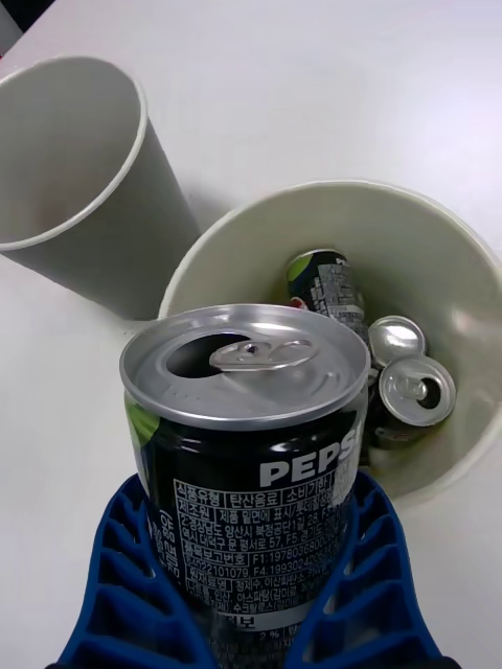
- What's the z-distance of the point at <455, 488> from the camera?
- 40.8 centimeters
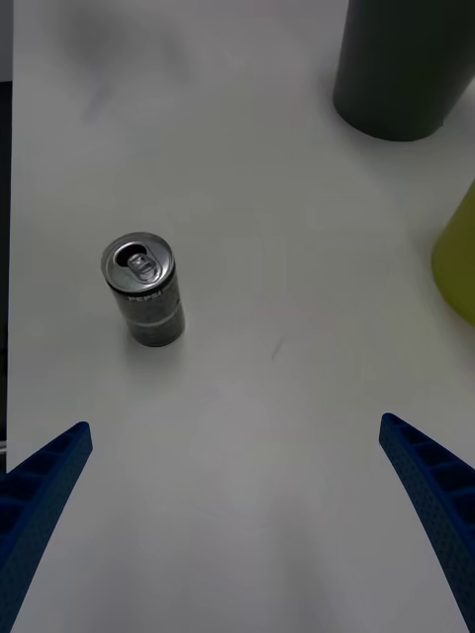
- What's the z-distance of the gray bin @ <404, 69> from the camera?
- 42.4 centimeters
